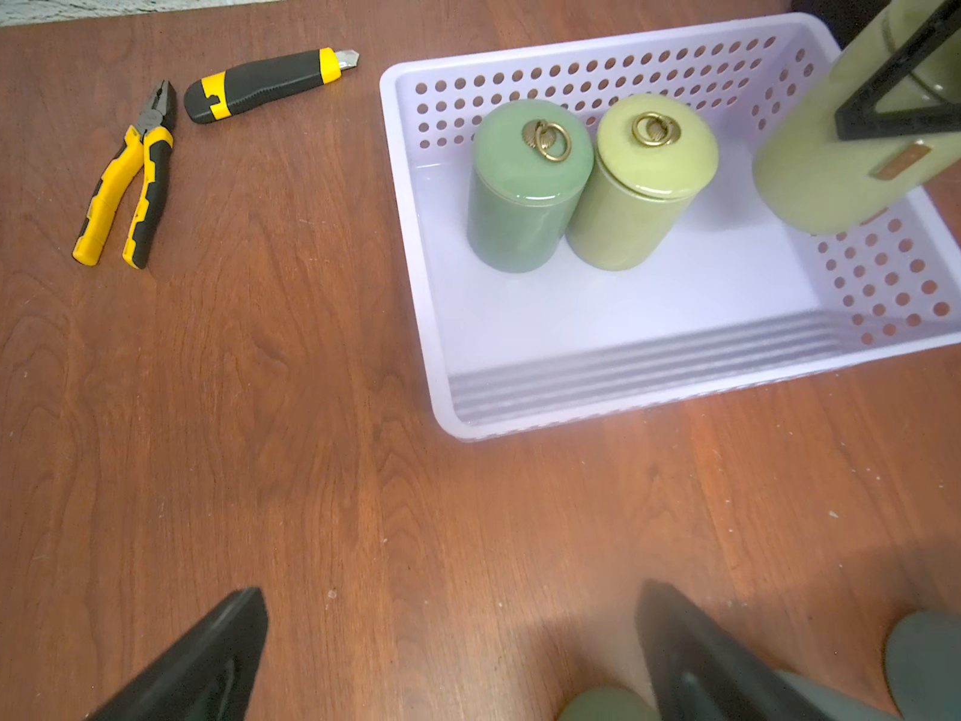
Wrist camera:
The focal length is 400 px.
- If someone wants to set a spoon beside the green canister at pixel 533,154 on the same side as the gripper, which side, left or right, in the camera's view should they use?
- left
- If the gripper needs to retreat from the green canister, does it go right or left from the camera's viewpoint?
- left
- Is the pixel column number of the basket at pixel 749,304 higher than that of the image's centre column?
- yes
